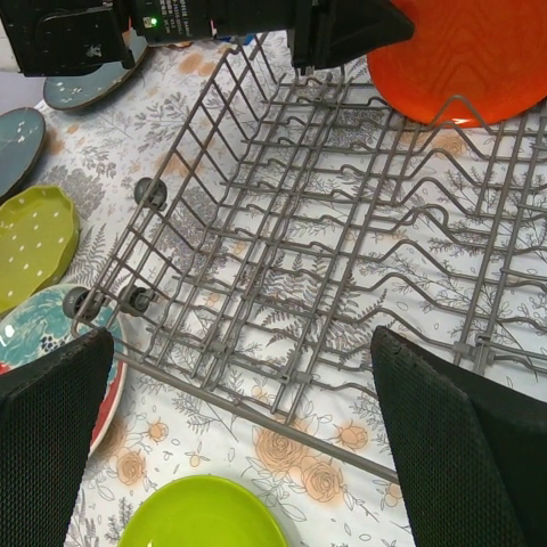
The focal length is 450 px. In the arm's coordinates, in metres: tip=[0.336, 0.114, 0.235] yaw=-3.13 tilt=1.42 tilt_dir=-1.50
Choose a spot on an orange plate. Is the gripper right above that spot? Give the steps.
Orange plate: pixel (500, 54)
Spot straight below the gripper: (360, 446)
Offset right in the picture: about 0.158 m
Offset up in the picture: about 0.270 m
Picture right, in the arm's axes = (cos(yaw), sin(yaw)) = (cos(-3.13), sin(-3.13)) = (-1.000, -0.012)
Picture up, in the arm's axes = (-sin(yaw), cos(yaw)) = (0.012, -1.000)
Move = offset right * picture right + offset up * picture up = 0.158 * (-1.000, -0.012) + 0.270 * (0.012, -1.000) = (-0.155, -0.272) m
New position = tip + move = (0.336, 0.114) + (-0.155, -0.272) = (0.181, -0.158) m
Distance to move = sqrt((-0.155)^2 + (-0.272)^2) = 0.313 m
Lined up (within 0.02 m)? 0.313 >= 0.02, so no
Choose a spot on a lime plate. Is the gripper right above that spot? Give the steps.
Lime plate: pixel (202, 509)
Spot straight below the gripper: (360, 446)
Offset right in the picture: about -0.125 m
Offset up in the picture: about -0.039 m
Picture right, in the arm's axes = (cos(yaw), sin(yaw)) = (cos(-3.13), sin(-3.13)) = (-1.000, -0.012)
Picture up, in the arm's axes = (-sin(yaw), cos(yaw)) = (0.012, -1.000)
Move = offset right * picture right + offset up * picture up = -0.125 * (-1.000, -0.012) + (-0.039) * (0.012, -1.000) = (0.125, 0.041) m
New position = tip + move = (0.336, 0.114) + (0.125, 0.041) = (0.461, 0.155) m
Distance to move = sqrt(0.125^2 + 0.041^2) = 0.132 m
Lined up (within 0.02 m)? 0.132 >= 0.02, so no
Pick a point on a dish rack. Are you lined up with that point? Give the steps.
Dish rack: pixel (305, 219)
Spot straight below the gripper: (360, 446)
Offset right in the picture: about -0.025 m
Offset up in the picture: about 0.207 m
Picture right, in the arm's axes = (cos(yaw), sin(yaw)) = (cos(-3.13), sin(-3.13)) = (-1.000, -0.012)
Picture up, in the arm's axes = (-sin(yaw), cos(yaw)) = (0.012, -1.000)
Move = offset right * picture right + offset up * picture up = -0.025 * (-1.000, -0.012) + 0.207 * (0.012, -1.000) = (0.027, -0.207) m
New position = tip + move = (0.336, 0.114) + (0.027, -0.207) = (0.363, -0.093) m
Distance to move = sqrt(0.027^2 + (-0.207)^2) = 0.209 m
Lined up (within 0.02 m)? 0.209 >= 0.02, so no
